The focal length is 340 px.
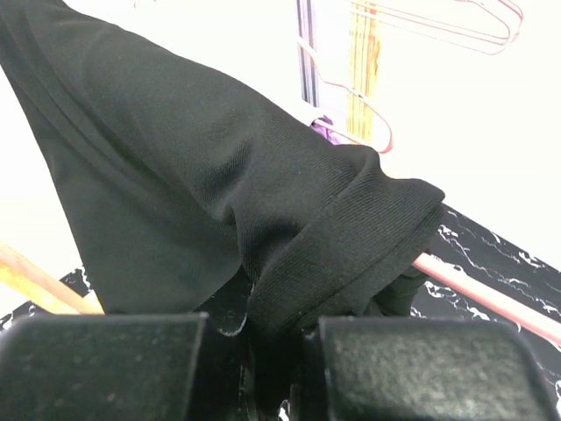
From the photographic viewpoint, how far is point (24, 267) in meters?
0.339

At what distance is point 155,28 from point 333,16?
12.83 inches

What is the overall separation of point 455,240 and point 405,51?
33.9cm

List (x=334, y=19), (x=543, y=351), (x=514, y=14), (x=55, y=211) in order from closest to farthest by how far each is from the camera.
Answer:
1. (x=514, y=14)
2. (x=543, y=351)
3. (x=55, y=211)
4. (x=334, y=19)

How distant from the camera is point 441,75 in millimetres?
542

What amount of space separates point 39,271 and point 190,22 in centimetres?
43.8

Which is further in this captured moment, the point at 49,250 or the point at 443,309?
the point at 49,250

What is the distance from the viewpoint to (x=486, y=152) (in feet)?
1.842

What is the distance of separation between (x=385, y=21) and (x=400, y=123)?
23.9 centimetres

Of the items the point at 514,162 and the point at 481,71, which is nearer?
the point at 481,71

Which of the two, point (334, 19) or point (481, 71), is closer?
point (481, 71)

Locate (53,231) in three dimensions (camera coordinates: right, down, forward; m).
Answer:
(-0.406, 0.031, 0.603)

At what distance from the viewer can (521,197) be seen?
0.557m

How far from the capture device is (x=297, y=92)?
0.823m

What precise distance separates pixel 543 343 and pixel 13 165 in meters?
0.819

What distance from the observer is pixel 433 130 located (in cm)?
61.5

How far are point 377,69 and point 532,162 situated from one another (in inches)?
10.82

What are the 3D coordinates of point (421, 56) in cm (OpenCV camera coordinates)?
(22.6, -25.5, 54.9)

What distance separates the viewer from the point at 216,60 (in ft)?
2.074

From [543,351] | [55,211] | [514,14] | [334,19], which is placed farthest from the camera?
[334,19]

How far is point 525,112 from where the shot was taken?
0.480 m

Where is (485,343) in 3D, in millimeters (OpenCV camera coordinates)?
(19, 12, 32)

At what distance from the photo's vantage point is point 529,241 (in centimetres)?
58.0
